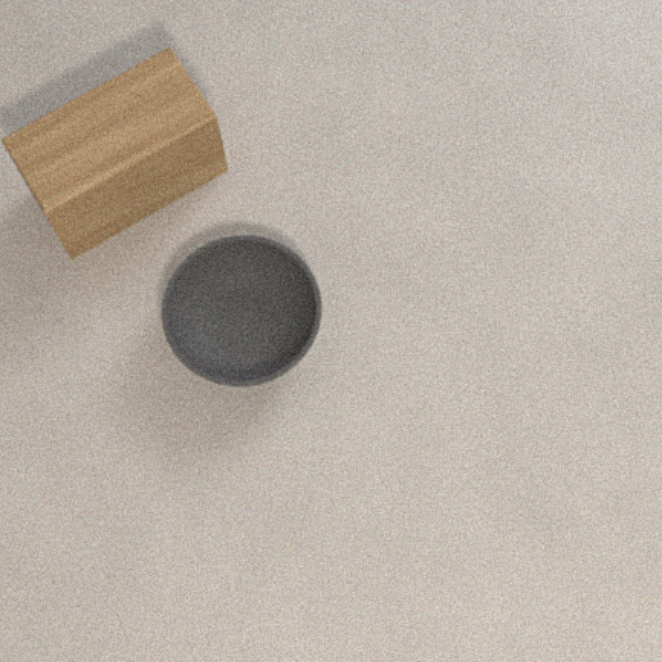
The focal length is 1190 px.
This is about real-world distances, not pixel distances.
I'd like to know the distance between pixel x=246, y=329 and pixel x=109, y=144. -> 13.1 centimeters
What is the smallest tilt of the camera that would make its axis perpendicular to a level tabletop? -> 19°
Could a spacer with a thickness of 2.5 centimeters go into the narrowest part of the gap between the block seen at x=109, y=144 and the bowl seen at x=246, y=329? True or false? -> true
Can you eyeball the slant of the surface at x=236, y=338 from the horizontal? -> 0°
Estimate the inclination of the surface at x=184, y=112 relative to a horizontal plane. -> 0°
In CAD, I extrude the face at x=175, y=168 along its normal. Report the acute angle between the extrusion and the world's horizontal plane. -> 0°
